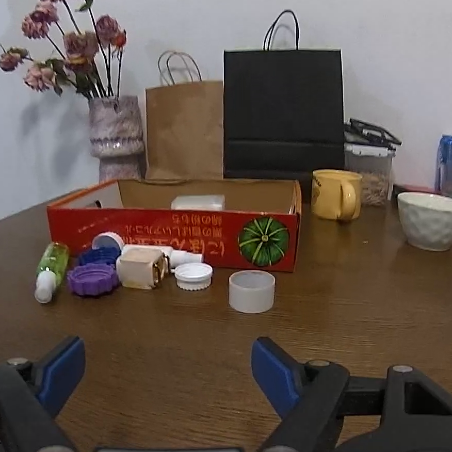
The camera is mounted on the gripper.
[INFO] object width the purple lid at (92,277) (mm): 53
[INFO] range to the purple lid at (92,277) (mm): 398
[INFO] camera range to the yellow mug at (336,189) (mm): 613
